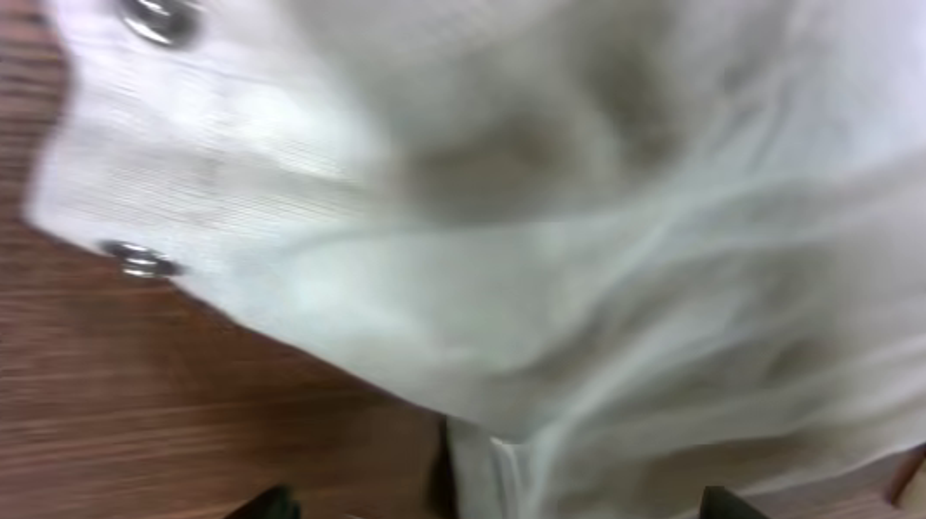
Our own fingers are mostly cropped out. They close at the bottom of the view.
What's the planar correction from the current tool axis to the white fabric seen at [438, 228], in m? Left by 0.010 meters and up by 0.043 meters.
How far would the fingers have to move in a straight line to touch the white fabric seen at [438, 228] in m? 0.049 meters.
